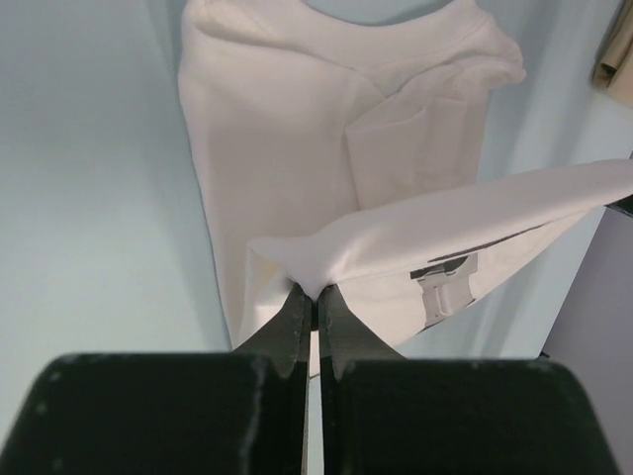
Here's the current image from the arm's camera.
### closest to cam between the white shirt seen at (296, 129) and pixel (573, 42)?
The white shirt seen at (296, 129).

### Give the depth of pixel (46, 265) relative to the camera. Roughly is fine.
17 centimeters.

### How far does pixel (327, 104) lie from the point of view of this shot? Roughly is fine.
22 centimeters.

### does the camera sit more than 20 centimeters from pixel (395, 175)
Yes.

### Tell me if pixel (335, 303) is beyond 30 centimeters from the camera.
No.

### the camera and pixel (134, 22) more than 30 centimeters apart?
No.

